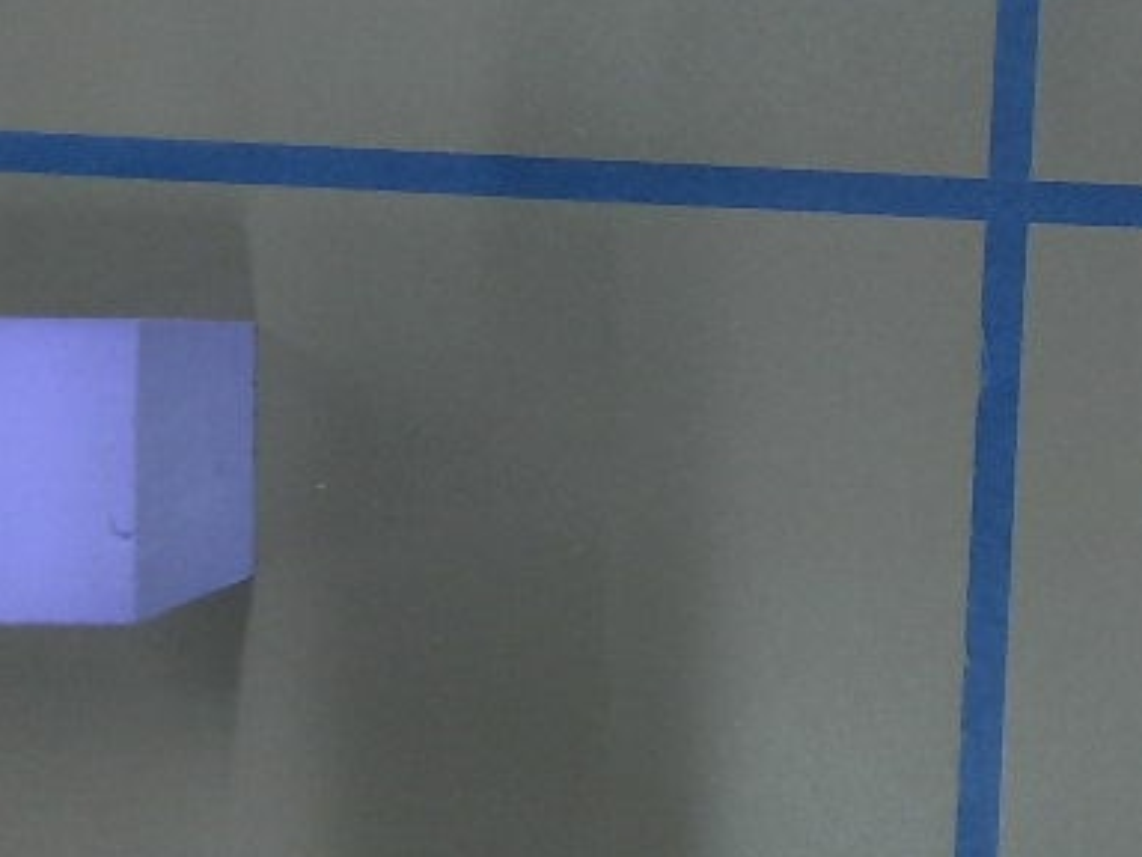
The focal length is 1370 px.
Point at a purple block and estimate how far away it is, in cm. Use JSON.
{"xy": [40, 468], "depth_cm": 27.5}
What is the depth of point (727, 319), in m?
0.34
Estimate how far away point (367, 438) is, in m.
0.34
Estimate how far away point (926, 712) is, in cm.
33.3
